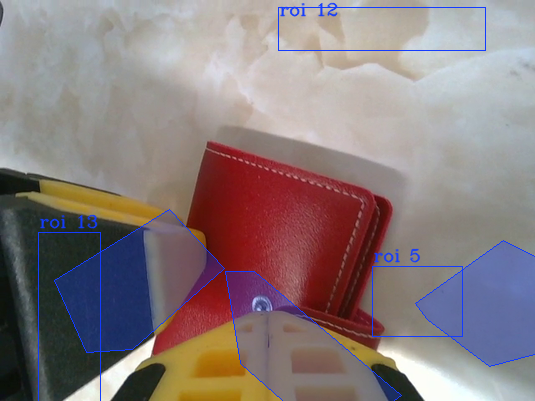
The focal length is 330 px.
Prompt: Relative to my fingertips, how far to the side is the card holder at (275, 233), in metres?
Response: Right by 0.002 meters.

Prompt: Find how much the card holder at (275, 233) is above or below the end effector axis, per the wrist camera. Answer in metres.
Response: Up by 0.011 meters.

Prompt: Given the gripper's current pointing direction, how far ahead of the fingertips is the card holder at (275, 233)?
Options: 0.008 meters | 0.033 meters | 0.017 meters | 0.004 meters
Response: 0.033 meters

